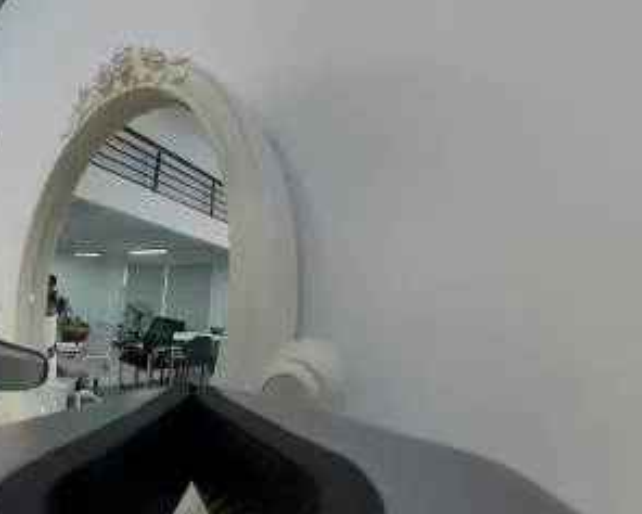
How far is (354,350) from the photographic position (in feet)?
0.96

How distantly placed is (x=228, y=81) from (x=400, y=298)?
13.01 inches

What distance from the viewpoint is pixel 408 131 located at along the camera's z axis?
31.1 centimetres

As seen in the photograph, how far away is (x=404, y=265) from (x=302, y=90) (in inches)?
8.50

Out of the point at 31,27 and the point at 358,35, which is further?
the point at 31,27

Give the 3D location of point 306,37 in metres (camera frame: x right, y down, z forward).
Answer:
(-0.001, -0.260, 0.358)

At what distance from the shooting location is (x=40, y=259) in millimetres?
442

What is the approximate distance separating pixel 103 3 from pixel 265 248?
89.0 centimetres

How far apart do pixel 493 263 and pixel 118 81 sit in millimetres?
516

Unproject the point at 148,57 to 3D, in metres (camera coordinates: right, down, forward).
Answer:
(-0.217, -0.278, 0.359)

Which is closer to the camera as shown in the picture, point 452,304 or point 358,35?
point 452,304

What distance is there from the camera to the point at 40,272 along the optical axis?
1.452 ft

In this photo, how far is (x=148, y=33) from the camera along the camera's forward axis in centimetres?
47.4

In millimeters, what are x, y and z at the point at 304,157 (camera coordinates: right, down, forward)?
(-13, -102, 336)

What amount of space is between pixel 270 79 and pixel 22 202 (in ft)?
2.12

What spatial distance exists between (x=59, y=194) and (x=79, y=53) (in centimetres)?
43.8

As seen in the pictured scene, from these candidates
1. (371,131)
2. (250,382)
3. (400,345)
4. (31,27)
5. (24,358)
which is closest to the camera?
(24,358)

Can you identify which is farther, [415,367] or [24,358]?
[415,367]

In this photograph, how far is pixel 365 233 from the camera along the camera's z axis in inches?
12.10

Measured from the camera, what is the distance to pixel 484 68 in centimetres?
30.1

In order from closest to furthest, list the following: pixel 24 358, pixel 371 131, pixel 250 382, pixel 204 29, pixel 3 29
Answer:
1. pixel 24 358
2. pixel 250 382
3. pixel 371 131
4. pixel 204 29
5. pixel 3 29

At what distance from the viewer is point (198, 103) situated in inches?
12.91

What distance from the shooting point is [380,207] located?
0.31 metres
